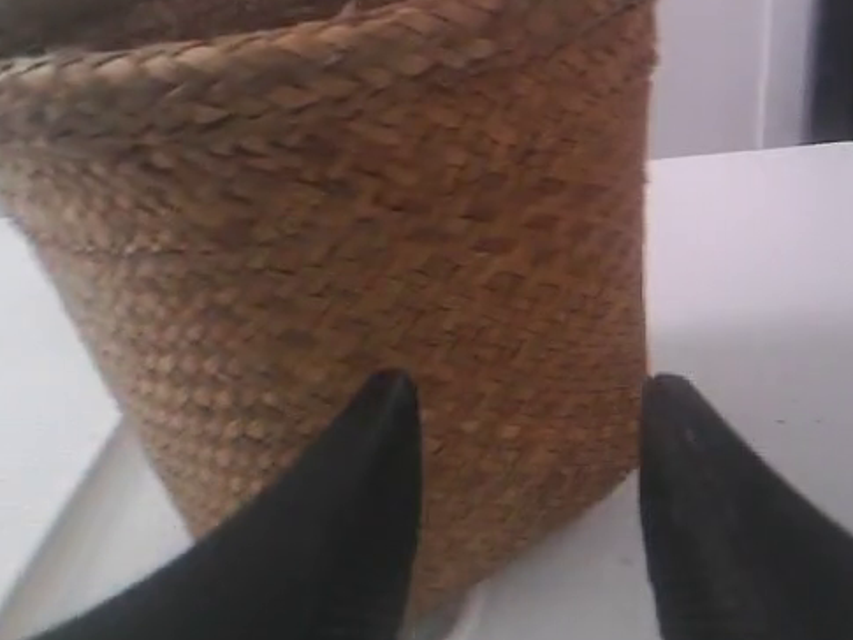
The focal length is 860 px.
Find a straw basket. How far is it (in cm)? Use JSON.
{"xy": [343, 174], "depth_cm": 21.1}
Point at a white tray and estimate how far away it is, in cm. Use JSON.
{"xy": [69, 542], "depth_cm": 39.7}
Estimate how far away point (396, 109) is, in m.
0.206
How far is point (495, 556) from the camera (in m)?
0.297
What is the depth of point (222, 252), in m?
0.218
